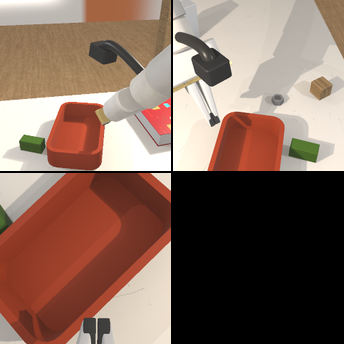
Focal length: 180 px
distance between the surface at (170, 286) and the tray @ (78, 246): 3.7 inches
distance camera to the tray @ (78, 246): 6.9 inches
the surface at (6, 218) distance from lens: 7.1 inches
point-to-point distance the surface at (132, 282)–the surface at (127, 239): 1.6 inches
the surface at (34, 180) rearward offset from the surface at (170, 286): 1.3 inches
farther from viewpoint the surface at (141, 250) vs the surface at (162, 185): the surface at (141, 250)
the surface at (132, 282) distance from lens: 6.6 inches
